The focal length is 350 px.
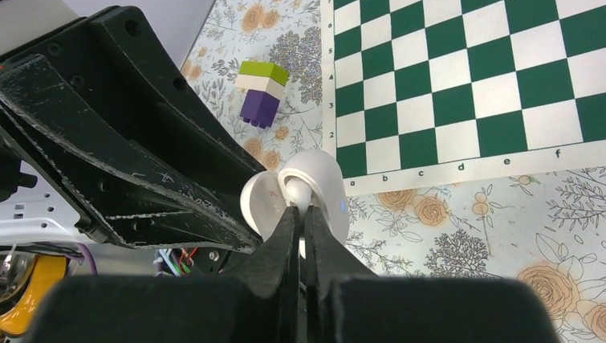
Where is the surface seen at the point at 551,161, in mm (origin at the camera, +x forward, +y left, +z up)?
(278, -202, 8)

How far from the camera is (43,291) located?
0.708 metres

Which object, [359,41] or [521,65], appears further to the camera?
[359,41]

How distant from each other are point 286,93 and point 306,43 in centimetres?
7.2

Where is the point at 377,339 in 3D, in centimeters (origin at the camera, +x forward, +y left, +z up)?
(3.0, -0.6, -1.5)

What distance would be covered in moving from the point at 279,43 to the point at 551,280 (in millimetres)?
417

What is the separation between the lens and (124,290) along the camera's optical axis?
0.033 meters

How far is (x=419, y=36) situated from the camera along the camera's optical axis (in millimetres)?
368

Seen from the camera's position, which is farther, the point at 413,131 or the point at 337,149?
the point at 337,149

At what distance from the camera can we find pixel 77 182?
0.511 ft

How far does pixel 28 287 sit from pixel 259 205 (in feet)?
2.622

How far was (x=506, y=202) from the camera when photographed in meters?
0.292

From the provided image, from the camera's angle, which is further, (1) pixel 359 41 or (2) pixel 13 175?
(1) pixel 359 41

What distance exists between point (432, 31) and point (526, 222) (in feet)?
0.687

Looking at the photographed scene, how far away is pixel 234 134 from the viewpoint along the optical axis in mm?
510

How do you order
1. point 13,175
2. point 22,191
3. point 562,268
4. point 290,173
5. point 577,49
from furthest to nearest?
point 22,191, point 577,49, point 562,268, point 13,175, point 290,173

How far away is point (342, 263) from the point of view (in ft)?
0.286

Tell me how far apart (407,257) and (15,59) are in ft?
1.033

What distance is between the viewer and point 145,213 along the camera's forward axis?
6.76 inches

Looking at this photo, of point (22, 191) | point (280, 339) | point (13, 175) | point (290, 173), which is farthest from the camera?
point (22, 191)

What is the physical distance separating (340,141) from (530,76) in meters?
0.191

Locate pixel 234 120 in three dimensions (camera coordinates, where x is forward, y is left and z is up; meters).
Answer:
(0.516, 0.101, 0.075)

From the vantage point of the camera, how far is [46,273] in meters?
0.714
